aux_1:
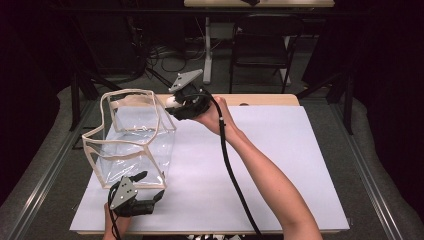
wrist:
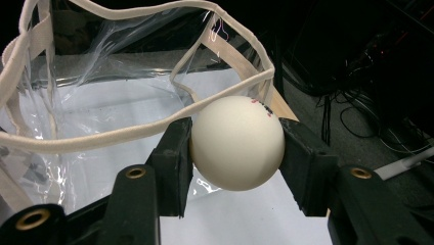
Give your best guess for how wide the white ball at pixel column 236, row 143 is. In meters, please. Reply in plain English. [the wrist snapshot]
Approximately 0.037 m.
